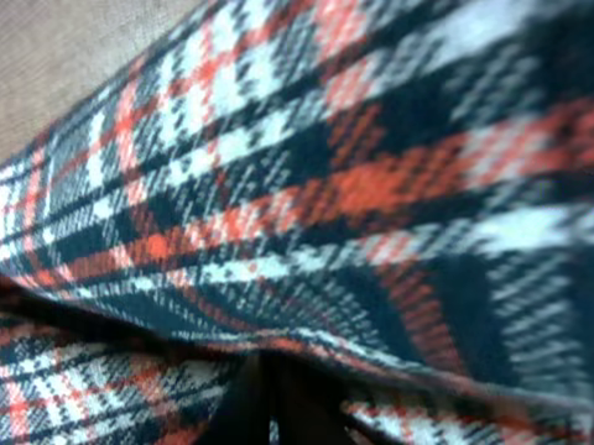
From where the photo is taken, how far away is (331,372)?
7.8cm

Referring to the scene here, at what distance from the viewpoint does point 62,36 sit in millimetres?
104

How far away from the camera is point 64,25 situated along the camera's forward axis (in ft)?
0.334

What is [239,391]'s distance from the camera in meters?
0.069

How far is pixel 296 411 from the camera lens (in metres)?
0.066

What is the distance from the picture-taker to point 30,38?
111mm

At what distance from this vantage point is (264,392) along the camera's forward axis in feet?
0.235

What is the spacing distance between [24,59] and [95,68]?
3.4 centimetres

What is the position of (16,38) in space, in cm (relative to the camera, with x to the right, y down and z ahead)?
(-8.3, -5.4, 11.4)

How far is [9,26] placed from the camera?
4.49 inches

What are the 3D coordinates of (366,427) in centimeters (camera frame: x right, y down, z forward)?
(1.3, 3.8, 7.5)

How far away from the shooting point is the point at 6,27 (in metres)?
0.115

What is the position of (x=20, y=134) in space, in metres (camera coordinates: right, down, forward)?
(-0.092, -0.029, 0.129)

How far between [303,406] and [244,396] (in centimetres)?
1.0
